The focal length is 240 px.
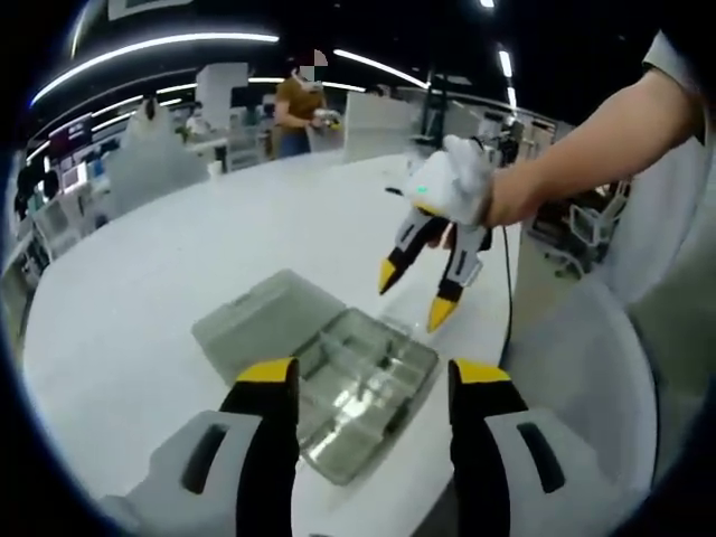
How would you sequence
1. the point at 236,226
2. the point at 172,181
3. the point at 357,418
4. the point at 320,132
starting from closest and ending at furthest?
1. the point at 357,418
2. the point at 236,226
3. the point at 172,181
4. the point at 320,132

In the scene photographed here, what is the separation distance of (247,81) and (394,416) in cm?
405.9

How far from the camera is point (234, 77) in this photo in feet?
7.485

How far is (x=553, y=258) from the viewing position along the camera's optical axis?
2328 millimetres

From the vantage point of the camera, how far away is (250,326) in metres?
0.274

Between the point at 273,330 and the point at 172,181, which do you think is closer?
the point at 273,330

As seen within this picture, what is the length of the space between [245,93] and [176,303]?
3712 mm

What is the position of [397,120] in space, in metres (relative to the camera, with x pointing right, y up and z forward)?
(0.196, 0.948, 1.399)

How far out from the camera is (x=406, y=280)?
0.396 m

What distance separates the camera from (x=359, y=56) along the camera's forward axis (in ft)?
10.371

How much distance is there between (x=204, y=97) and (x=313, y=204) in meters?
3.463

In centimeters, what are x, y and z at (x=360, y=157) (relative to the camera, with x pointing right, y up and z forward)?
(-4.3, 56.2, 120.7)

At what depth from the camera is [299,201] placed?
25.58 inches

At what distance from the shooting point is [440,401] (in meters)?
0.223

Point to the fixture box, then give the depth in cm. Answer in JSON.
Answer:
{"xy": [358, 393], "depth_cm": 22.7}

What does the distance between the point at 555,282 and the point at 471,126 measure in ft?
12.108

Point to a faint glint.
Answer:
(399, 324)

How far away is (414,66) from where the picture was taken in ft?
11.689

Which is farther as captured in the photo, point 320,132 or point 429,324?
point 320,132
